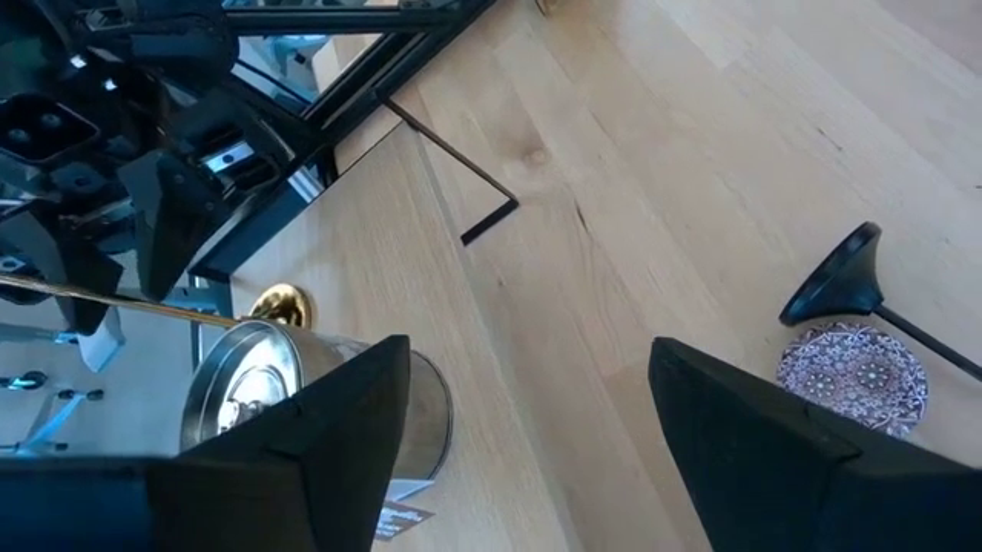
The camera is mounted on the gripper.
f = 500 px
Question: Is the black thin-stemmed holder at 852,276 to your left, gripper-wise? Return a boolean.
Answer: false

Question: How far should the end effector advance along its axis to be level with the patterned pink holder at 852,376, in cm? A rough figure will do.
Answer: 12 cm

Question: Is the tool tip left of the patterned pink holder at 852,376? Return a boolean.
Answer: true

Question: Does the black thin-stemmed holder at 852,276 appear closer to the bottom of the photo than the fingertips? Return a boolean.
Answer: false

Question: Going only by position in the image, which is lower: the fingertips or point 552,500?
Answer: point 552,500

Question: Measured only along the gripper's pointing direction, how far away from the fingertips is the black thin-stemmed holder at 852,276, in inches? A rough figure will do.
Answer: 6 in

